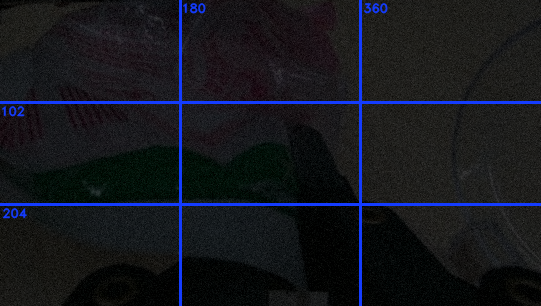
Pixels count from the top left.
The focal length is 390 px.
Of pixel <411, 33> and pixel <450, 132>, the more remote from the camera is pixel <411, 33>.
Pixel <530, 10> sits 42.9cm from the camera.
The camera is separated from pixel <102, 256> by 23.0cm.
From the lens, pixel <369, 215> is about 7.6cm away.
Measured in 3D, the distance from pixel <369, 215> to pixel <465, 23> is 40.5cm.
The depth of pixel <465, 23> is 40.6cm.
